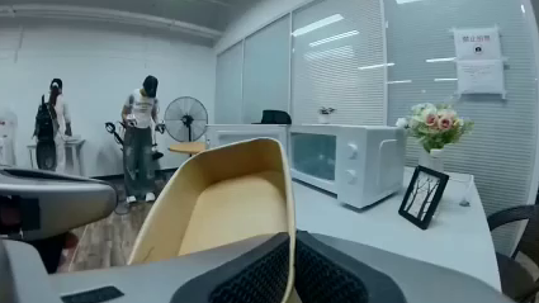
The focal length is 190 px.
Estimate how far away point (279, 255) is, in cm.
9.1
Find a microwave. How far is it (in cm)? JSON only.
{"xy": [358, 162], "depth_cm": 53.9}
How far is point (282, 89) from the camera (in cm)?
228.2
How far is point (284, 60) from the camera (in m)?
2.231
